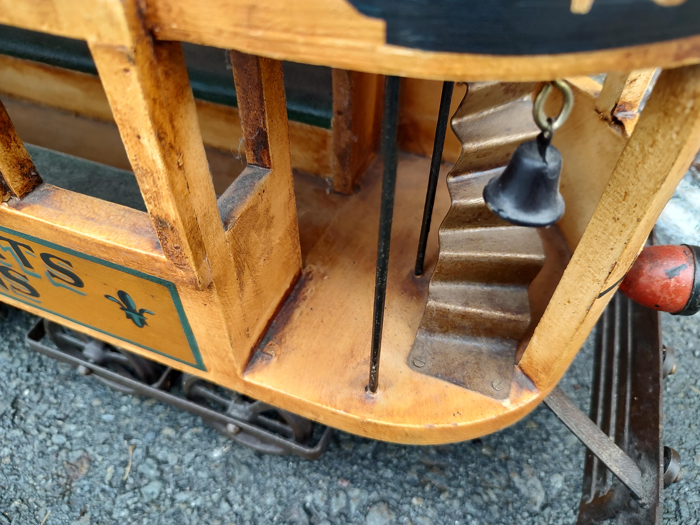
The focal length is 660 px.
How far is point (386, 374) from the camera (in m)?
0.326
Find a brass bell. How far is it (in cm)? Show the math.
Location: (533, 171)
Edges: (516, 223), (561, 80)
Size in pixels = √((561 − 516)² + (223 − 80)²) = 150 px
Actual size ≈ 4.8 cm
Distance = focal length × actual size / size in pixels = 660 × 4.8 / 150 = 21.1 cm
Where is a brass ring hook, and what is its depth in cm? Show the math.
Location: (540, 107)
Edges: (542, 132), (563, 80)
Size in pixels = √((563 − 542)² + (132 − 80)²) = 56 px
Actual size ≈ 1.7 cm
Distance = focal length × actual size / size in pixels = 660 × 1.7 / 56 = 20.0 cm
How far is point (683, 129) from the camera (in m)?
0.211
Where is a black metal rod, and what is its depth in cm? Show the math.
Location: (384, 219)
Edges: (373, 390), (393, 76)
Size in pixels = √((393 − 373)² + (390 − 76)²) = 315 px
Actual size ≈ 10.1 cm
Distance = focal length × actual size / size in pixels = 660 × 10.1 / 315 = 21.2 cm
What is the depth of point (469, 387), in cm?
31.9
